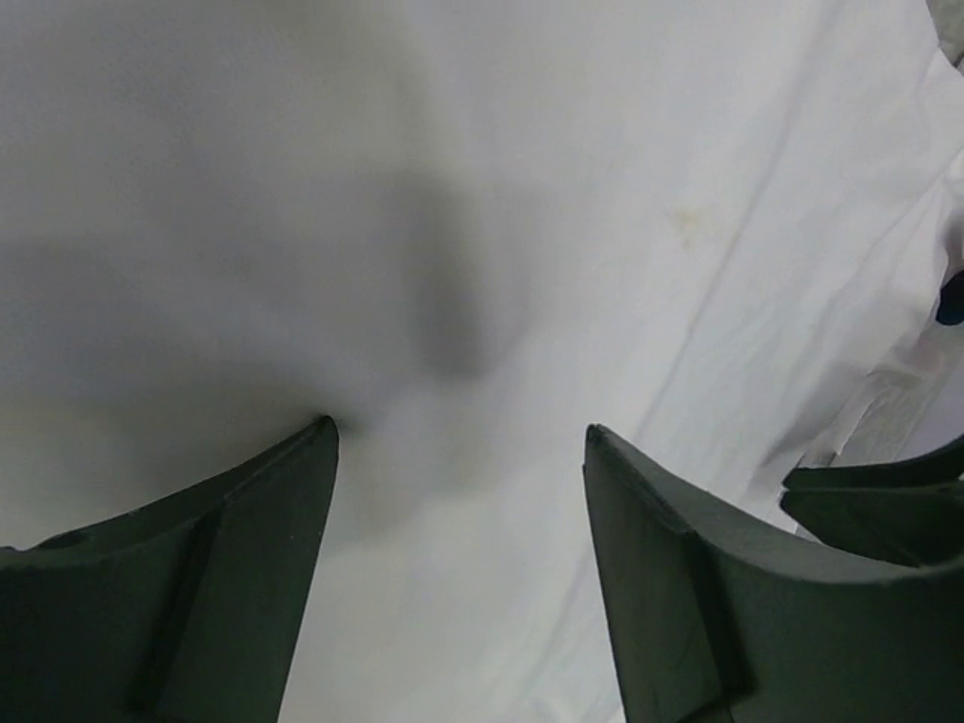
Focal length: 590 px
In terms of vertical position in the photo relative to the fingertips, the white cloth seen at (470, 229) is further up.
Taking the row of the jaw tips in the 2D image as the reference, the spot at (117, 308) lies above it.
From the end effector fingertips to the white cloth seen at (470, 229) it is 5.2 cm.
